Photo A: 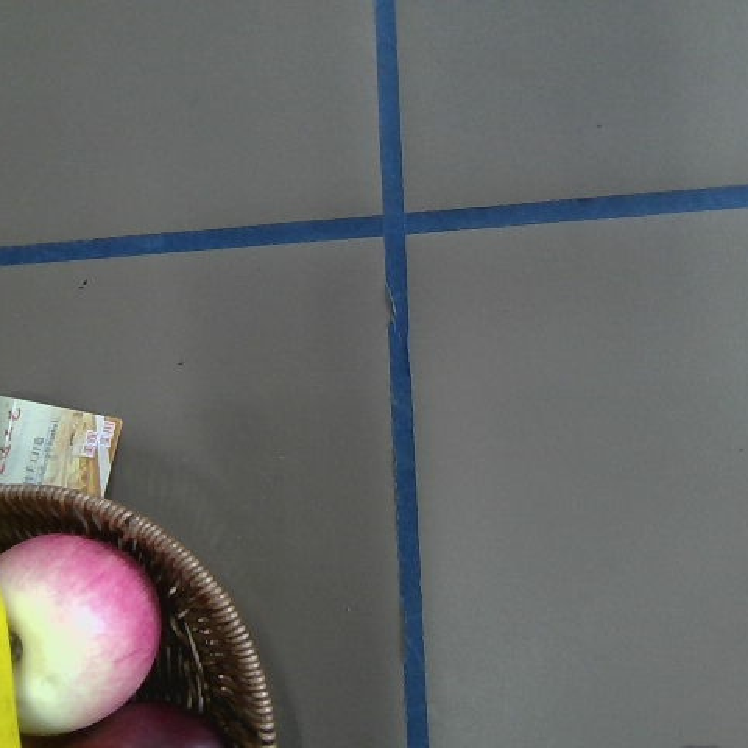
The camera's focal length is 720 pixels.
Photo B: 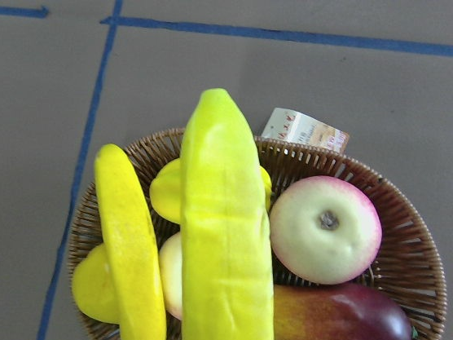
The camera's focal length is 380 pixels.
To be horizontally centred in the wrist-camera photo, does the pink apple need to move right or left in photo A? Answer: Right
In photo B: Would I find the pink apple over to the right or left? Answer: Right
